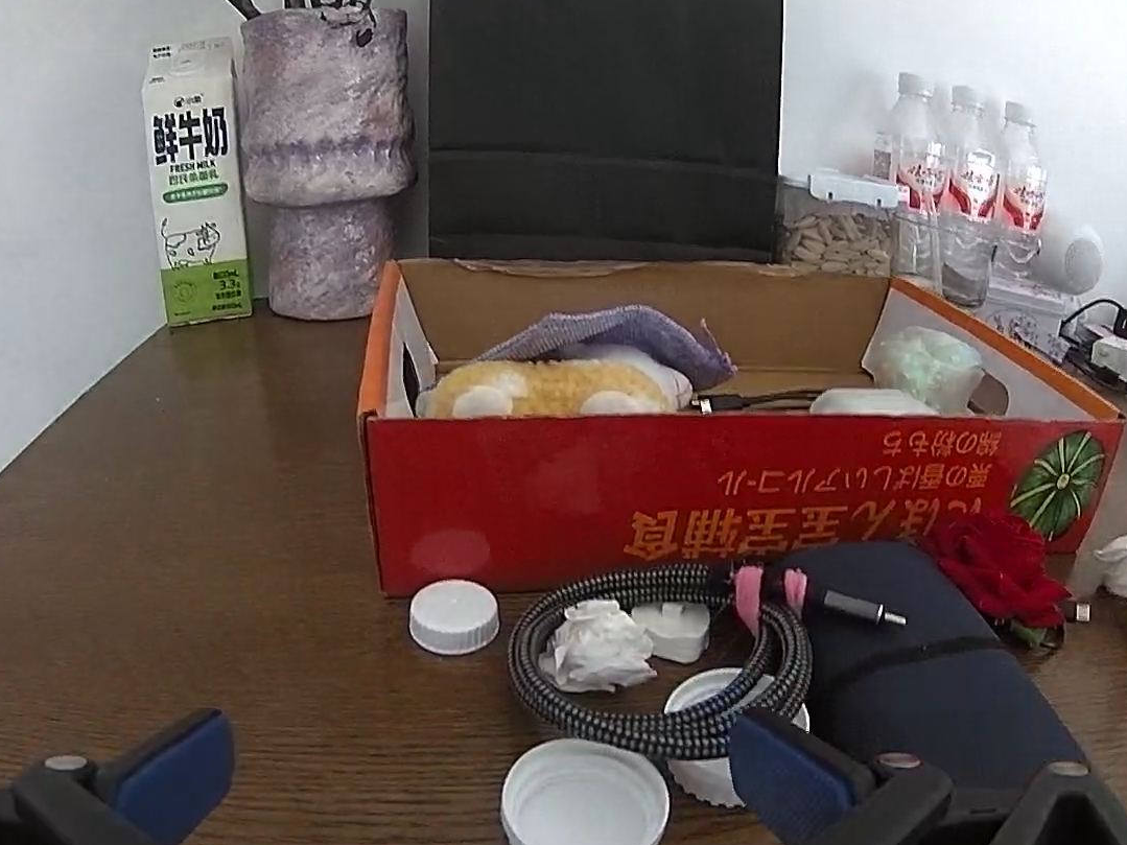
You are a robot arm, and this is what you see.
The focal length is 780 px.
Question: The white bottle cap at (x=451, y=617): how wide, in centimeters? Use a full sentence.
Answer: Side to side, the width of the white bottle cap at (x=451, y=617) is about 2.9 cm.

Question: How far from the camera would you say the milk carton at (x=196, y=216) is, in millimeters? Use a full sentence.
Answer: From the viewpoint of this photo, the milk carton at (x=196, y=216) is 546 mm away.

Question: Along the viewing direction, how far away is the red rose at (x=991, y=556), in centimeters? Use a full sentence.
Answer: From the lens, the red rose at (x=991, y=556) is about 23.6 cm away.

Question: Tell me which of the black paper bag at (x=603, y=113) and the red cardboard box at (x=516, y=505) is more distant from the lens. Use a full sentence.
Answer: Out of the black paper bag at (x=603, y=113) and the red cardboard box at (x=516, y=505), the one further from the camera is the black paper bag.

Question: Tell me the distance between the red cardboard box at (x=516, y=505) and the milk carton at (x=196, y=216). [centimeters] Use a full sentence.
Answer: The vector from the red cardboard box at (x=516, y=505) to the milk carton at (x=196, y=216) has a length of 43.9 cm.

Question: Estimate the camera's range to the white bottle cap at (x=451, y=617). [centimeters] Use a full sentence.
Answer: Looking through the camera, the white bottle cap at (x=451, y=617) is about 25.3 cm away.

